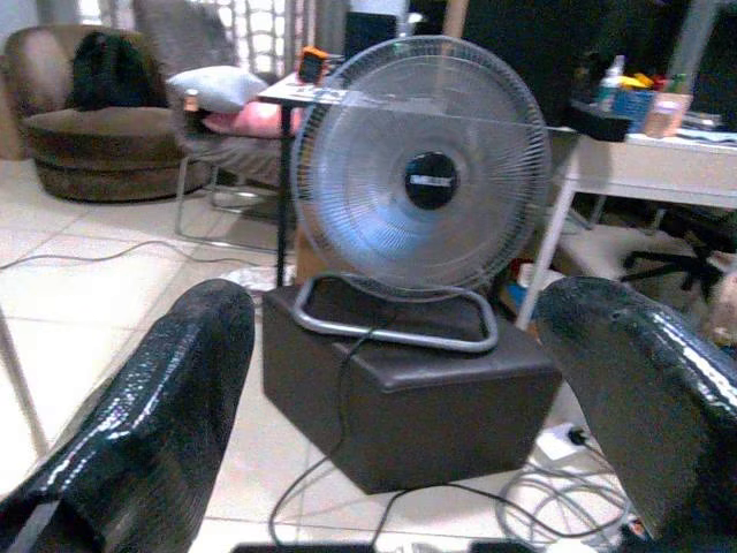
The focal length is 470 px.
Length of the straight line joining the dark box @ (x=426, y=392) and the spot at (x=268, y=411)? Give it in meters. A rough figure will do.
0.46 meters
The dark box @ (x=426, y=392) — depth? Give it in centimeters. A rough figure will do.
85 centimeters
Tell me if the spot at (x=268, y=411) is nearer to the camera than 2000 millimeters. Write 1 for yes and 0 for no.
1
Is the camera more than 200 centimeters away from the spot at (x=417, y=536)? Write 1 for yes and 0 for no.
0
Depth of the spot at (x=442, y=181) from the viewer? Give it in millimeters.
806 millimeters
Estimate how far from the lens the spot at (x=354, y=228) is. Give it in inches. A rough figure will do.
34 inches
